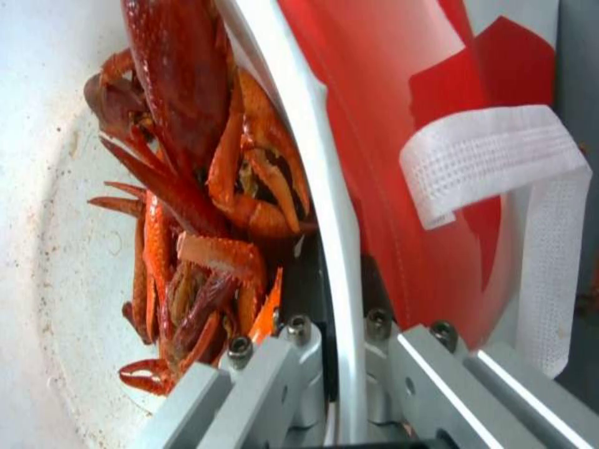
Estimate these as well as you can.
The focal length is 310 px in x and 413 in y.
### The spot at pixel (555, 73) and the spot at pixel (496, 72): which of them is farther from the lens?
The spot at pixel (555, 73)

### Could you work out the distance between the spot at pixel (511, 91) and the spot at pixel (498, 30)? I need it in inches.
Approximately 1.4 inches

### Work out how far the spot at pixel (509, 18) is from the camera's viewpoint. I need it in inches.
Approximately 8.8 inches

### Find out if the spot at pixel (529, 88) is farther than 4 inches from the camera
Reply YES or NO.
YES

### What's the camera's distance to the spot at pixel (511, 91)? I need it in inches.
Approximately 9.0 inches

